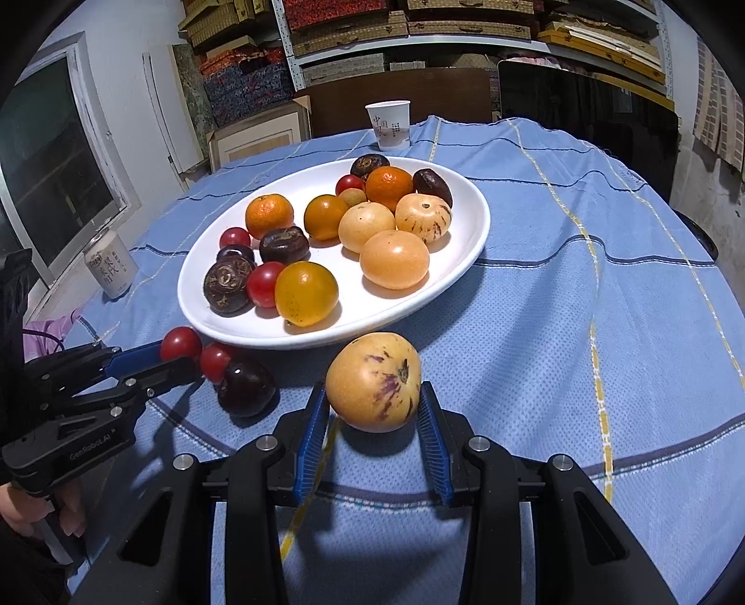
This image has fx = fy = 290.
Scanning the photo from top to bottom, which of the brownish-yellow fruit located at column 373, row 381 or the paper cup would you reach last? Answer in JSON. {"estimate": "the brownish-yellow fruit"}
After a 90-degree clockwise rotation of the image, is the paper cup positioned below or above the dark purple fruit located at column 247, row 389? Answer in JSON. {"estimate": "below"}
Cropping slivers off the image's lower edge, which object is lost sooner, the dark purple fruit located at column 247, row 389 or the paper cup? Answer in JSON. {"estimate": "the dark purple fruit"}
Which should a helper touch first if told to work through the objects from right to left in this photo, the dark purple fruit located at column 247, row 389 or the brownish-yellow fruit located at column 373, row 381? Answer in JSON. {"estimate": "the brownish-yellow fruit"}
